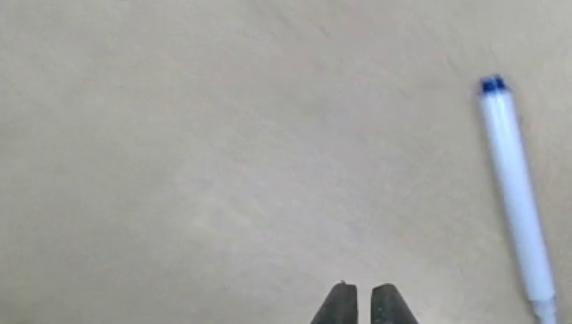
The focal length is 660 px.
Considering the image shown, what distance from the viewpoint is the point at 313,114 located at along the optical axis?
0.731ft

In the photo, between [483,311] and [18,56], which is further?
[18,56]

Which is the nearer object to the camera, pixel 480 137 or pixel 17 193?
pixel 480 137

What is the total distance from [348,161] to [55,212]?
11.6 centimetres

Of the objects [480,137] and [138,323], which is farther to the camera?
[138,323]

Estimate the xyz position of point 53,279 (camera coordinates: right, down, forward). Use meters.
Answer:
(-0.088, 0.046, 0.261)

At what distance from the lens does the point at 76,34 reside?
24.8 centimetres

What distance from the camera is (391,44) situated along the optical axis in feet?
0.70

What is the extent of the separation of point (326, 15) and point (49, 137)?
113 millimetres

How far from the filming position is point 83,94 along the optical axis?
0.25 m

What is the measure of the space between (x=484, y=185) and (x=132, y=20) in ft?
0.44

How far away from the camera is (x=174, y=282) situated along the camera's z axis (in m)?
0.24

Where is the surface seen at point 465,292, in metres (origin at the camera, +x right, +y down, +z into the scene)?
(0.060, 0.044, 0.211)

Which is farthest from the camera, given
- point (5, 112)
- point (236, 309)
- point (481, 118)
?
point (5, 112)

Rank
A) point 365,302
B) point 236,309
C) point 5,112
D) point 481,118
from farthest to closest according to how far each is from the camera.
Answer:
1. point 5,112
2. point 236,309
3. point 481,118
4. point 365,302

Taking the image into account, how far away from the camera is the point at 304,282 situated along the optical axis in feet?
0.75

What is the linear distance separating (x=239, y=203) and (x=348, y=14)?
7.4 centimetres

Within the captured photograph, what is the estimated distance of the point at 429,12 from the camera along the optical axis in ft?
0.68

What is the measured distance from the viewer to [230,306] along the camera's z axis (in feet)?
0.78

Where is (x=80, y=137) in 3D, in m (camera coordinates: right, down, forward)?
(-0.074, -0.008, 0.251)

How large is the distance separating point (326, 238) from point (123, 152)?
0.08 m

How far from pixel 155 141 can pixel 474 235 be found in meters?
0.12

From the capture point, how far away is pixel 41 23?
0.827 ft
